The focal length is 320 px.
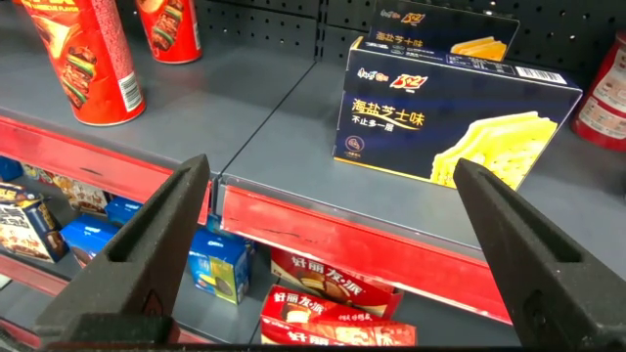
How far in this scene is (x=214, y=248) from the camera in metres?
0.568

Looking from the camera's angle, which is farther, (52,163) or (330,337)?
(330,337)

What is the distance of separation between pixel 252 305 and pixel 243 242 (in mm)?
138

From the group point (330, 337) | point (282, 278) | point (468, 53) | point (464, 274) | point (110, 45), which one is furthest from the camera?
point (282, 278)

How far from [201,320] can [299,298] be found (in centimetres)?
20.3

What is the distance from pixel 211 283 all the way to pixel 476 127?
537mm

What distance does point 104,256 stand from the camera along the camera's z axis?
0.073m

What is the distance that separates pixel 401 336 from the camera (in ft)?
1.636

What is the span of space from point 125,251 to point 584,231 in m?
0.337

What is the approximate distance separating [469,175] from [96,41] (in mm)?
311

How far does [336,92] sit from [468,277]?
27.3 cm

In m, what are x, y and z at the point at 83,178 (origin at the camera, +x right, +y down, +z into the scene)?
(-0.229, 0.003, 0.318)

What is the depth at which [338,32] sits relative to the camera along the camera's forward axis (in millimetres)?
463

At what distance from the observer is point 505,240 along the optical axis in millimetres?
89

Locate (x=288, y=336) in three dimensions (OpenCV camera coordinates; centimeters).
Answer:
(-3.8, 26.0, 51.3)

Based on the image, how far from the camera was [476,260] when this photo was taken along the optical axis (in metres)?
0.236

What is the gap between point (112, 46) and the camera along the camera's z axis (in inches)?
11.17

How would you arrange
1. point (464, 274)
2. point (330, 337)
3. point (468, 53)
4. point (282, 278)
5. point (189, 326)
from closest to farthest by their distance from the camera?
point (464, 274)
point (468, 53)
point (330, 337)
point (189, 326)
point (282, 278)

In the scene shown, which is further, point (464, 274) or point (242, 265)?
point (242, 265)

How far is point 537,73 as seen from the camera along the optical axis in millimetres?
243

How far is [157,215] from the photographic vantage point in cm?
8.8

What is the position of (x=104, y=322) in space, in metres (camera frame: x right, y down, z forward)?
(-0.038, 0.027, 0.058)

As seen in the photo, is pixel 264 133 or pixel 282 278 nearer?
pixel 264 133
